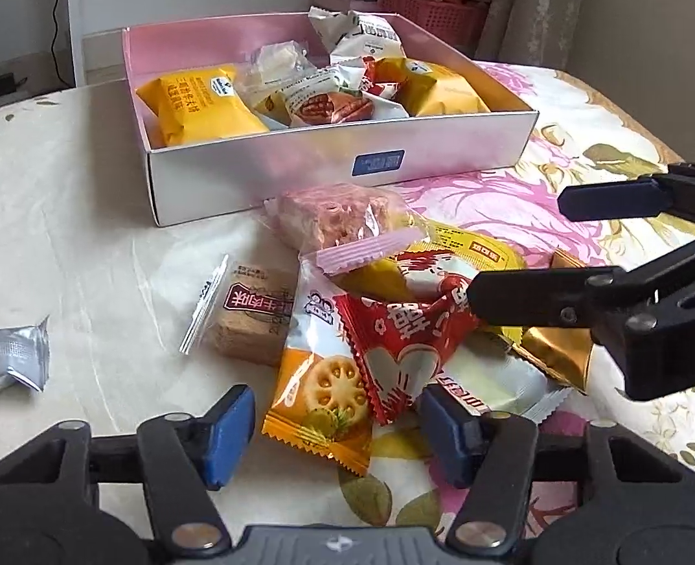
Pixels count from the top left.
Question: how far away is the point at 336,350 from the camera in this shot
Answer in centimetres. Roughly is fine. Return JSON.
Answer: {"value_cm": 16}

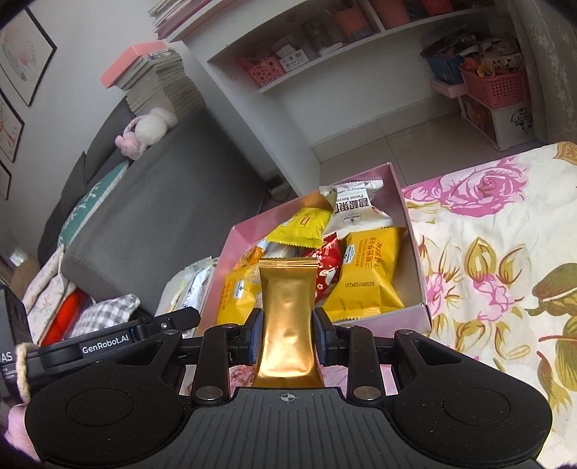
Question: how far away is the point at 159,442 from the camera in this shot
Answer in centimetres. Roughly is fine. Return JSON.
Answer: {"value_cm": 4}

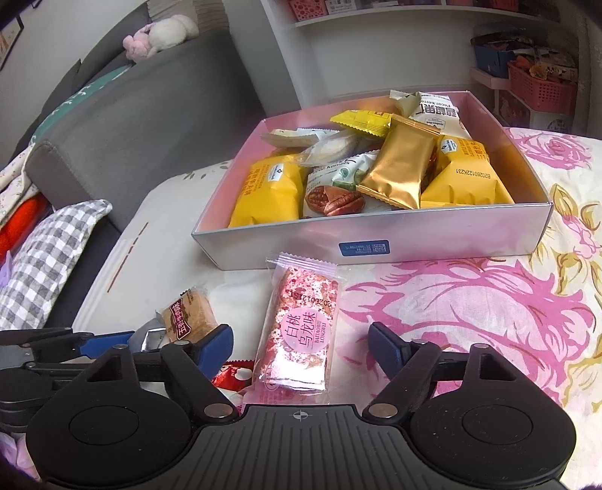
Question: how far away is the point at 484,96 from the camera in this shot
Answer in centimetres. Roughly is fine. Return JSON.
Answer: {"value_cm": 83}

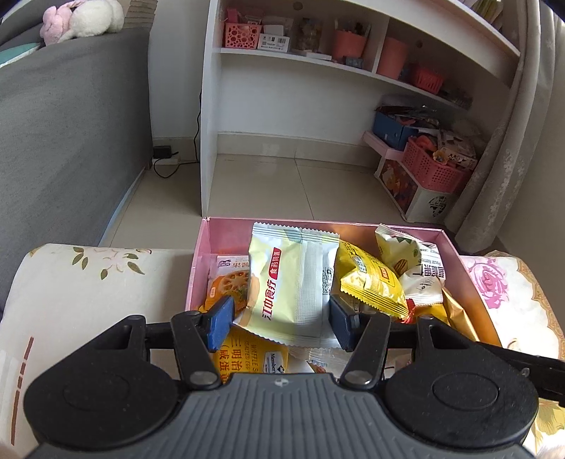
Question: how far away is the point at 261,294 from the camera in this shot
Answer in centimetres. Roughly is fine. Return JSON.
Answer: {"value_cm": 15}

